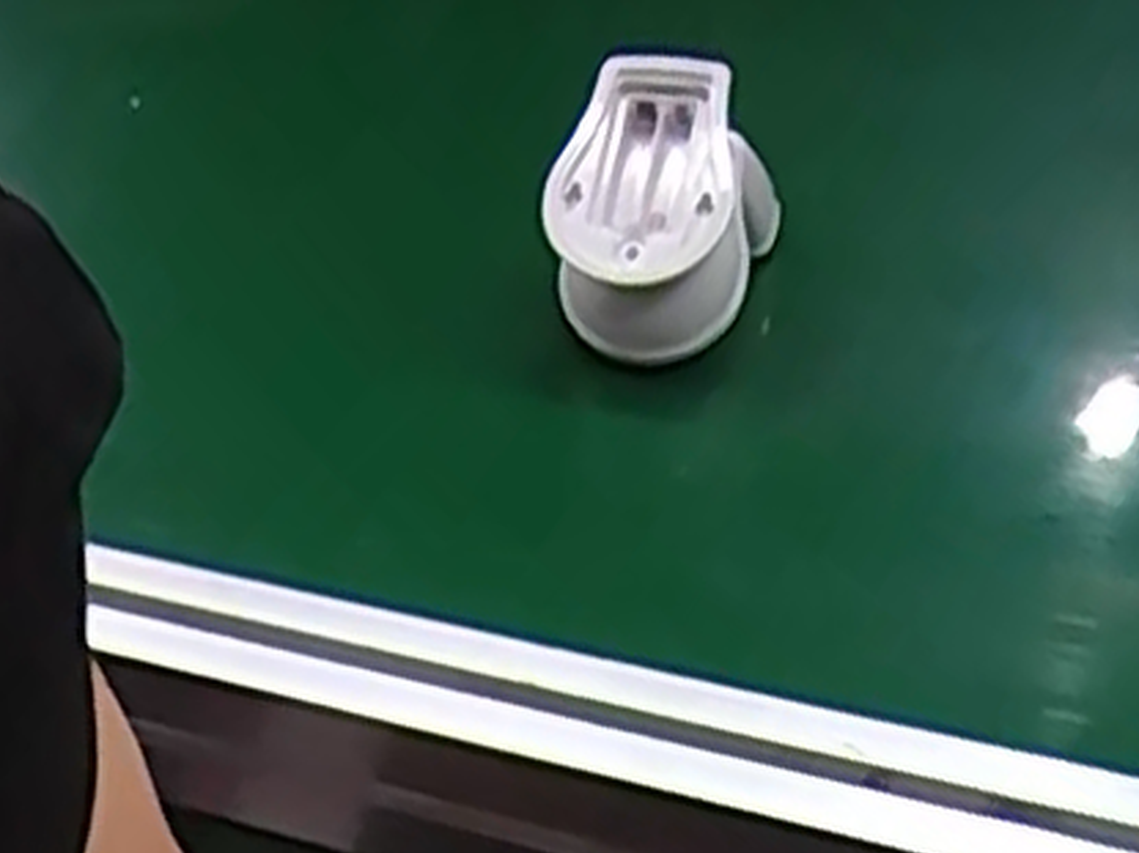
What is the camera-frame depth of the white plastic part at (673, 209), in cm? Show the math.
Edges: (654, 52), (654, 367)
Real span across the line of sight ≈ 10.6 cm
Apparent span = 367 - 52 = 315 px
Focal length ≈ 1650 px
Distance from the camera = focal length * real span / apparent span = 1650 * 10.6 / 315 = 55.5 cm
